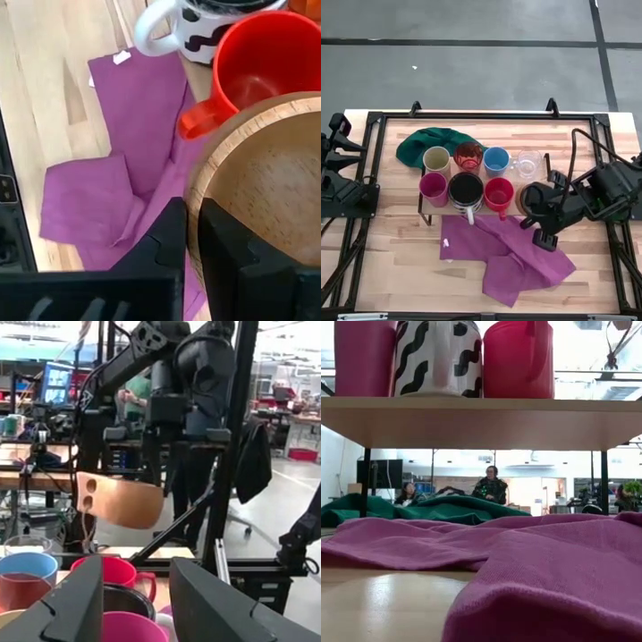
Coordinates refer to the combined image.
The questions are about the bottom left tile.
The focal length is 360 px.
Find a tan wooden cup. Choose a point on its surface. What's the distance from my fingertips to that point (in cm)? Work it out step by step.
Where the fingertips would meet: at (142, 574), depth ≈ 11.0 cm
Tan wooden cup: at (124, 500), depth ≈ 51.3 cm
Forward = object depth - fingertip depth = 51.3 - 11.0 = 40.3 cm
Right of the fingertips ≈ 1.1 cm
Down from the fingertips ≈ -3.5 cm
Distance = sqrt(forward^2 + right^2 + down^2) = sqrt(40.3^2 + 1.1^2 + (-3.5)^2) = 40.5 cm
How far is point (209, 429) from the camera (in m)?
0.53
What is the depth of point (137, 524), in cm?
52.1
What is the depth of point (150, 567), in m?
0.96
